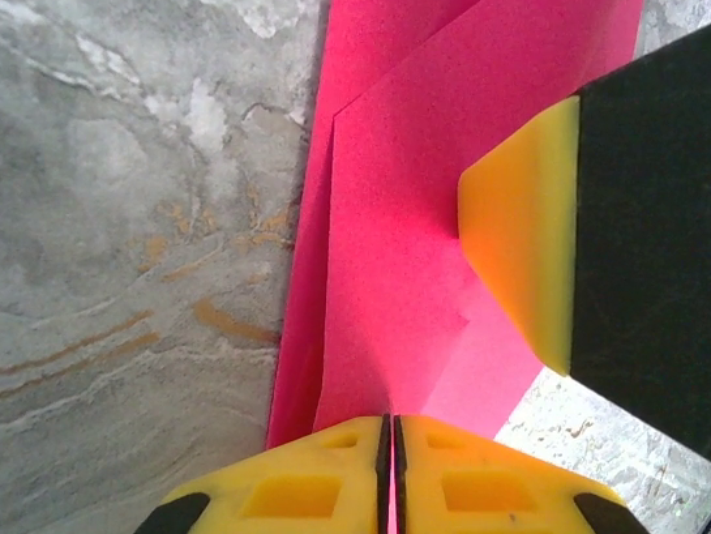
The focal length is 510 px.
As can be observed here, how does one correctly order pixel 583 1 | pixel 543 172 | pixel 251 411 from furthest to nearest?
pixel 583 1 → pixel 251 411 → pixel 543 172

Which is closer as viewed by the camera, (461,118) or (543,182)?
(543,182)

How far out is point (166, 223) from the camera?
0.073m

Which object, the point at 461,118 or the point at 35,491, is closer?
the point at 35,491

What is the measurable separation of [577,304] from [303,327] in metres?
0.046

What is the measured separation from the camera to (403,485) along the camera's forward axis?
0.069m

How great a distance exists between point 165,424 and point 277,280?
27 mm

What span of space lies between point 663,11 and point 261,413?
15.4cm

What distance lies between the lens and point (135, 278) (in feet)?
0.236

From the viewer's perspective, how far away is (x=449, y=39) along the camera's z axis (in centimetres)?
9.3

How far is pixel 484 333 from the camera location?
4.62 inches

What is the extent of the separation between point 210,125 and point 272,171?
1.2 cm

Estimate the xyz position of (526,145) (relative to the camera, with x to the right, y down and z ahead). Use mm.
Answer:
(22, -16, 66)

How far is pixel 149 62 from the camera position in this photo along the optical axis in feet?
0.219

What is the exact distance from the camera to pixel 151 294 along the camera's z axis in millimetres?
74

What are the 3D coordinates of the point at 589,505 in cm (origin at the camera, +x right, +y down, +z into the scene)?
(2.8, 2.8, 6.0)

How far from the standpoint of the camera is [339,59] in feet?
0.268

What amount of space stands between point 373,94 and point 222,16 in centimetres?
2.7

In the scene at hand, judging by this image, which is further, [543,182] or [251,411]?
[251,411]

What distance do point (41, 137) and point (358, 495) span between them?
2.27 inches

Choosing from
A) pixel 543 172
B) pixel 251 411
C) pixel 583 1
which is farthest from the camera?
pixel 583 1

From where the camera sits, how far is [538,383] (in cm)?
14.0

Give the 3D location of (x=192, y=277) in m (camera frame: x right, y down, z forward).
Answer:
(-0.024, 0.001, 0.077)
